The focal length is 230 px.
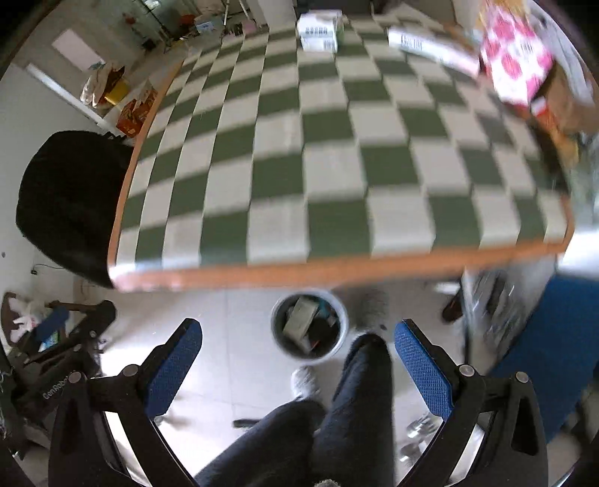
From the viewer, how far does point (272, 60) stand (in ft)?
1.178

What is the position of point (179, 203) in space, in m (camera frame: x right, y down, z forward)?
(-0.187, -0.083, 0.323)

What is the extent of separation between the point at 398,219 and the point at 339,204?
0.072 meters

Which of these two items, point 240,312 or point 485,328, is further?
point 240,312

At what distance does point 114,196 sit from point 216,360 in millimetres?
888

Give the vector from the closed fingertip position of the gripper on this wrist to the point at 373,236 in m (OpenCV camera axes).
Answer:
(0.085, -0.058, 0.121)

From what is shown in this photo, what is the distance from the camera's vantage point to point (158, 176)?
0.352 metres

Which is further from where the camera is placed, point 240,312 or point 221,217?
point 240,312

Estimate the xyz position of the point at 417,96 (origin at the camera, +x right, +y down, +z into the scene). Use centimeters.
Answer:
(19.7, -26.1, 27.2)

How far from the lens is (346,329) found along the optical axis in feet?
2.215

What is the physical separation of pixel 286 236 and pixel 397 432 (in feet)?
3.563

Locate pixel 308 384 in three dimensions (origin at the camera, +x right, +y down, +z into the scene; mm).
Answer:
(44, 525, 833)

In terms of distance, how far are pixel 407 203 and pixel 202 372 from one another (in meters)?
1.191

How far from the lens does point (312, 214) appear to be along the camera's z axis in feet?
0.889

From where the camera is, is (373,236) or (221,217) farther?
(221,217)

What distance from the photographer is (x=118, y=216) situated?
14.24 inches

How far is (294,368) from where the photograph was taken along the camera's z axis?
0.931 m

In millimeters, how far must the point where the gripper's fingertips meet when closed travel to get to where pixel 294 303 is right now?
687

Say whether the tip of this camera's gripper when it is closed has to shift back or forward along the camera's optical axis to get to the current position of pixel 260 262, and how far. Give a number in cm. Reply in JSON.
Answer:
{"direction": "forward", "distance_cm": 15.4}

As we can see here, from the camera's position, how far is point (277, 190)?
28.7cm

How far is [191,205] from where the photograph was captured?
0.316 meters

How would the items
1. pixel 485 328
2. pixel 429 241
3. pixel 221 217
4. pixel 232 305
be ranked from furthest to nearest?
pixel 232 305 > pixel 485 328 > pixel 221 217 > pixel 429 241

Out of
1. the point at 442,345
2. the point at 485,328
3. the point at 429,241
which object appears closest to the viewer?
the point at 429,241

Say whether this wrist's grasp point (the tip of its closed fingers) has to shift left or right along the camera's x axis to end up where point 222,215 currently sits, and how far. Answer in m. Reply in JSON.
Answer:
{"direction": "left", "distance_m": 0.103}

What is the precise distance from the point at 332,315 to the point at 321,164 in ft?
1.891

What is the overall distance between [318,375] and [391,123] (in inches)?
36.85

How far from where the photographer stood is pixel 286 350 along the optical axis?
701 mm
